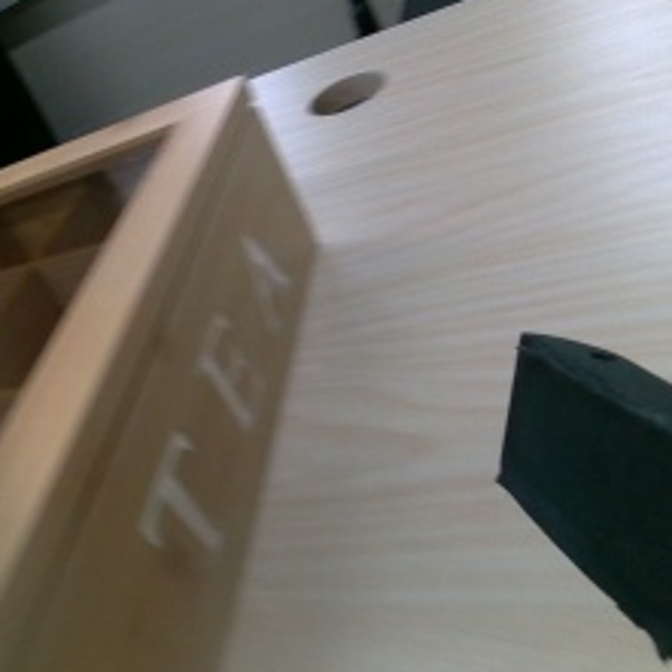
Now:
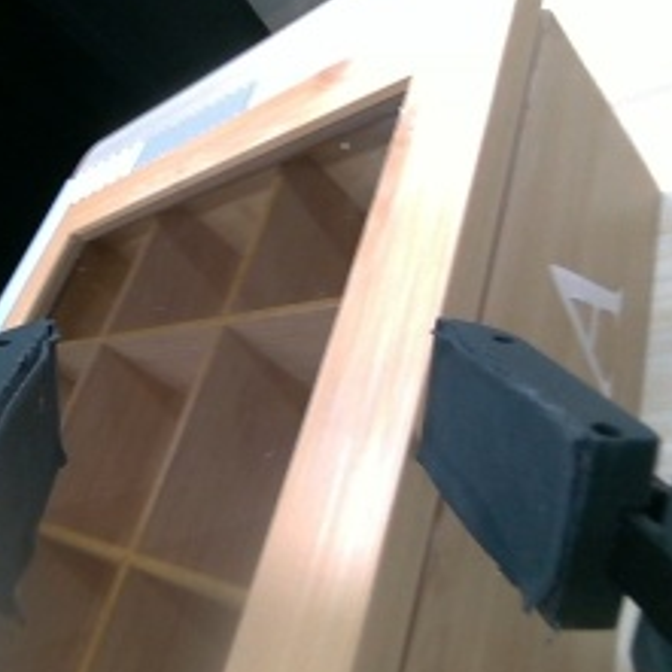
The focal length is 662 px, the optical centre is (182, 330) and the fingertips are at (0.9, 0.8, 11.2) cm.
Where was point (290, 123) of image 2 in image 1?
[94, 149]
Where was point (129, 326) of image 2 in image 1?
out of view
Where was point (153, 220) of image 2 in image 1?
out of view
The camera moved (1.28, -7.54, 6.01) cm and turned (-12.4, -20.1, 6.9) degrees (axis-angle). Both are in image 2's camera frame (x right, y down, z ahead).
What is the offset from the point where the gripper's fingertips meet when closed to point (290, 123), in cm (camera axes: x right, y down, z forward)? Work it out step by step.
Same point in image 1: (94, 149)
Lens distortion: small
With the camera's turn undone = (94, 149) rotated by (12.4, 20.1, -6.9) degrees = (299, -22)
Parallax in y = -22 - 123 = -145 px
Pixels from centre = -22 - 330 = -352 px
Depth = (focal length × move down - pixels from centre × move ahead) / parallax = (662 × (-7.54) - (-352) × 6.01) / (-145) = (-4991.48 - (-2115.52)) / (-145) = -2875.96 / (-145) = 19.8 cm
Right of the camera = (x - centre x) × depth / focal length = (290 - 182) × 19.8 / 662 = 3.2 cm
Down from the camera = (y - centre y) × depth / focal length = (123 - 330) × 19.8 / 662 = -6.2 cm
Offset = (right, down, depth) - fingertips = (3.2, -6.2, 19.8) - (0.9, 0.8, 11.2) = (2.3, -7.0, 8.6) cm
If I closed now, would that point be between the fingertips? no
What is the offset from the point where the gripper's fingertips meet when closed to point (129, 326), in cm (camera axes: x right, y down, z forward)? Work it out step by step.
Same point in image 1: out of view, so can't triangulate
Depth by eye ≈ 24.9 cm
Right of the camera = (x - centre x) × depth / focal length = (129 - 182) × 24.9 / 662 = -2.0 cm
Down from the camera = (y - centre y) × depth / focal length = (326 - 330) × 24.9 / 662 = -0.2 cm
Offset = (right, down, depth) - fingertips = (-2.0, -0.2, 24.9) - (0.9, 0.8, 11.2) = (-2.9, -1.0, 13.7) cm
If I closed now, would that point be between the fingertips? no
